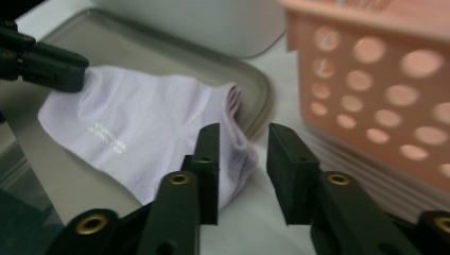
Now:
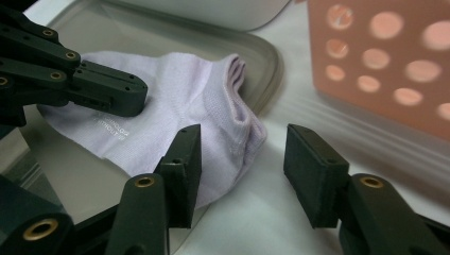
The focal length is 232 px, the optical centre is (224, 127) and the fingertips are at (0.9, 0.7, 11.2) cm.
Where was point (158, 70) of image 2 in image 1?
[159, 89]
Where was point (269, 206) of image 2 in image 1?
[257, 217]
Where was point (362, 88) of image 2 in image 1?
[342, 112]
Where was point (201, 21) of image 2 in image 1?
[200, 45]
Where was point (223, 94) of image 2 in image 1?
[222, 119]
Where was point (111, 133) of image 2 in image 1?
[107, 144]
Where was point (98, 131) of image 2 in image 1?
[93, 140]
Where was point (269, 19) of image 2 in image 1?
[263, 49]
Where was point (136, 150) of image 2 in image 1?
[135, 166]
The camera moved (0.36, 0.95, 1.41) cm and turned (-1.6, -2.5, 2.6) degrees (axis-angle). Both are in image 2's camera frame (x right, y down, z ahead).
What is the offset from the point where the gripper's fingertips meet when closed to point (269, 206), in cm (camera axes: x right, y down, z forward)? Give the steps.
In image 1: (257, 217)
Lens distortion: small
With the camera's turn undone = (257, 217) rotated by (1.6, 2.5, -2.6) degrees = (271, 208)
Parallax in x = 271 − 269 = 2 px, too small to triangulate
Depth ≈ 10.9 cm
Right of the camera = (x − centre x) × depth ÷ focal length = (269 − 224) × 10.9 ÷ 232 = 2.1 cm
Down from the camera = (y − centre y) × depth ÷ focal length = (206 − 127) × 10.9 ÷ 232 = 3.7 cm
Offset = (right, down, depth) − fingertips = (2.1, 3.7, 10.9) − (0.9, 0.7, 11.2) = (1.2, 3.0, -0.3) cm
Would closing now pinch that exact spot? no
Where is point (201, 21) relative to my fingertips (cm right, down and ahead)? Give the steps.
In image 1: (200, 45)
Lens distortion: small
With the camera's turn undone = (200, 45) rotated by (1.6, 2.5, -2.6) degrees = (206, 39)
Parallax in y = 39 − 21 = 18 px
Pixels from centre = 39 − 127 = -88 px
Depth = (focal length × move down − pixels from centre × move ahead) ÷ parallax = (232 × 0.95 − (-88) × 1.41) ÷ 18 = (220.4 − (-124.08)) ÷ 18 = 344.48 ÷ 18 = 19.1 cm
Right of the camera = (x − centre x) × depth ÷ focal length = (201 − 224) × 19.1 ÷ 232 = -1.9 cm
Down from the camera = (y − centre y) × depth ÷ focal length = (21 − 127) × 19.1 ÷ 232 = -8.7 cm
Offset = (right, down, depth) − fingertips = (-1.9, -8.7, 19.1) − (0.9, 0.7, 11.2) = (-2.8, -9.4, 7.9) cm
Would closing now pinch that exact spot? no
